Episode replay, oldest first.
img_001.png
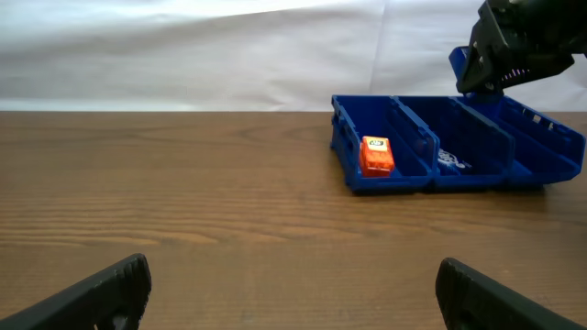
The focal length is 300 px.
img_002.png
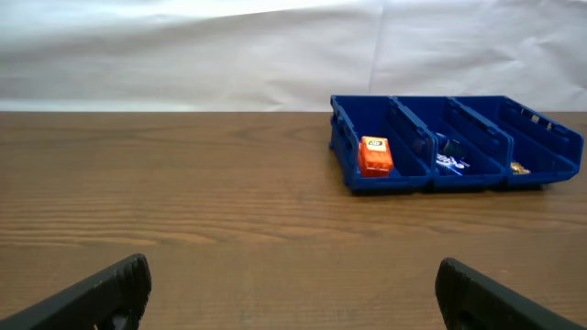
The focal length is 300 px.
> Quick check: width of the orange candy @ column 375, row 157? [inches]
1.6 inches.
